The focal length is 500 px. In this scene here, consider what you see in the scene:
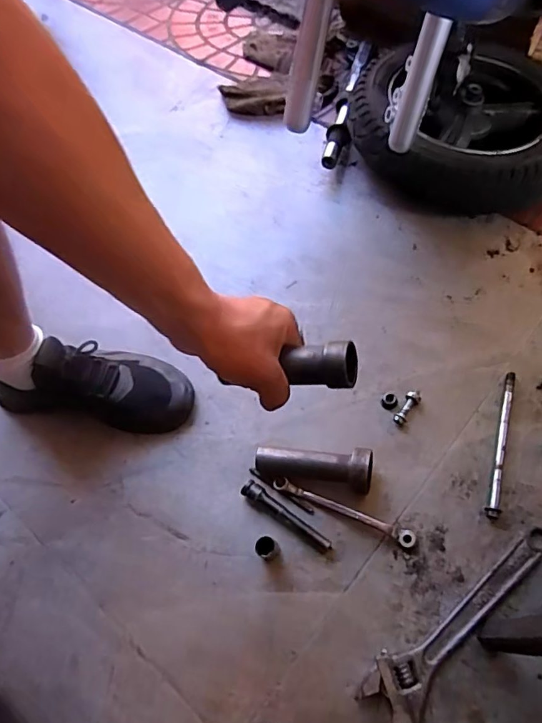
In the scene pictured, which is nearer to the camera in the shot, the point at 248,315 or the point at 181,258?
the point at 181,258

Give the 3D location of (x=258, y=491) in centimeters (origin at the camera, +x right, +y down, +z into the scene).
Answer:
(-1.3, 16.2, 62.2)

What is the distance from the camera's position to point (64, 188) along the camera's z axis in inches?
11.69

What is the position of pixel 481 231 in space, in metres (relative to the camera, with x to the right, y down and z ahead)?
(0.336, -0.206, 0.765)

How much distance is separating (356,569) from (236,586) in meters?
0.144

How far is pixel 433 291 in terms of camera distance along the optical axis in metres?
0.729

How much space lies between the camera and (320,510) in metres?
0.614

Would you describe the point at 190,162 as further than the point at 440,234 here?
Yes

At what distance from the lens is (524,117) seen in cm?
81.3

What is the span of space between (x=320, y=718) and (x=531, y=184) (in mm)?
739

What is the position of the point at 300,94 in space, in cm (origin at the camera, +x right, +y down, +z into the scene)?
(4.0, -33.2, 62.8)

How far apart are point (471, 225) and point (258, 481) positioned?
0.519 m

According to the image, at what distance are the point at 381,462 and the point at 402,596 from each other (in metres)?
0.157

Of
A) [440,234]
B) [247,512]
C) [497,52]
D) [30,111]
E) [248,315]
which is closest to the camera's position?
[30,111]

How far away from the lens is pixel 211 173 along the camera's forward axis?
92.0 cm

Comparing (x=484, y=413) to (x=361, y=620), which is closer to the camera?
(x=361, y=620)

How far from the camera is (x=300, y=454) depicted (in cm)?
62.1

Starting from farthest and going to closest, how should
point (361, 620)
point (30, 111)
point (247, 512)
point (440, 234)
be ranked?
point (440, 234) > point (247, 512) > point (361, 620) > point (30, 111)

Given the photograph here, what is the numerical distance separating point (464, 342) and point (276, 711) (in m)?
0.508

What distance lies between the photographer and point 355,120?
799 millimetres

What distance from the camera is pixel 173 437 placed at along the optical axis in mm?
692

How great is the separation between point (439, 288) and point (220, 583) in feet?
1.658

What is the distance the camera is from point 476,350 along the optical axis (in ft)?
2.215
